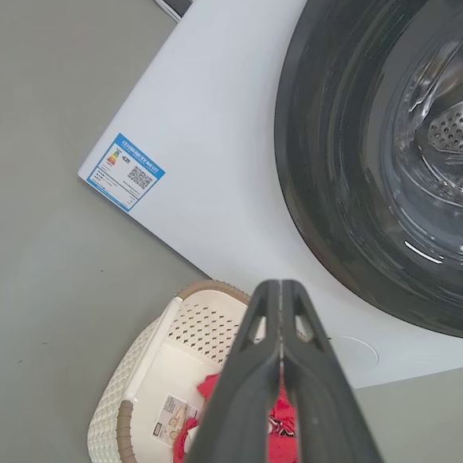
The true width of the label at pixel (125,176) is 7 centimetres.
From the lens, the label at pixel (125,176) is about 50 centimetres away.
